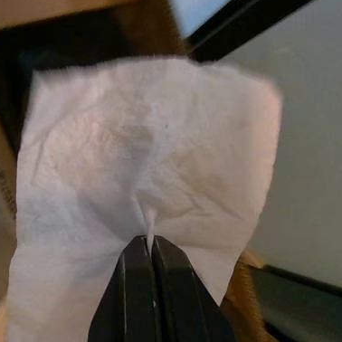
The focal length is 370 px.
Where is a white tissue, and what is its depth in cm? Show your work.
Pixel: (137, 177)
Edges: (16, 199), (258, 219)
Size in pixels = sqrt((258 - 16)**2 + (219 - 199)**2) = 243 px
True size ~ 7.9 cm
Depth = focal length * true size / size in pixels = 370 * 7.9 / 243 = 12.0 cm
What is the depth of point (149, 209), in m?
0.112
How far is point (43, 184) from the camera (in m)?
0.120
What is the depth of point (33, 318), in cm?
11.9
